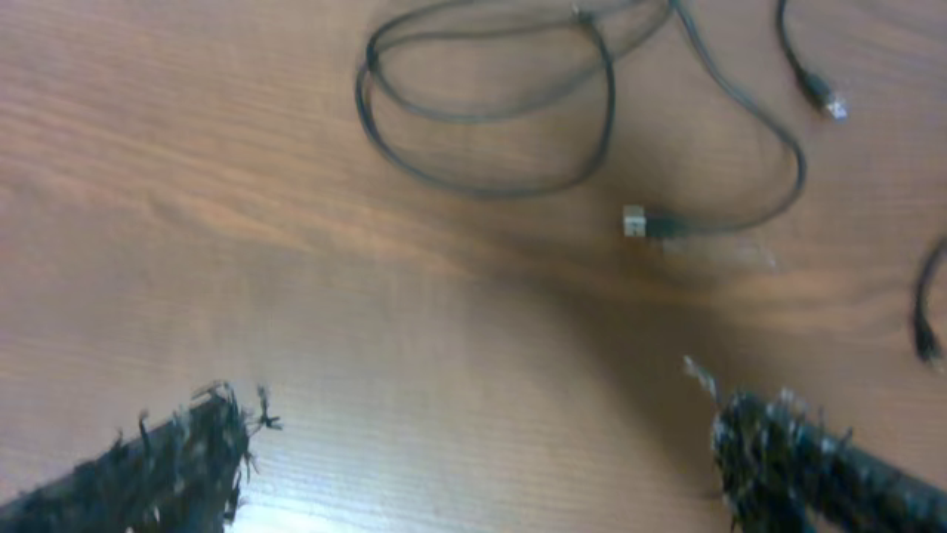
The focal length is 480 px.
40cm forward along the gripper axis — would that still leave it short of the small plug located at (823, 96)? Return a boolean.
False
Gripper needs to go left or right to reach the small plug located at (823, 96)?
Right
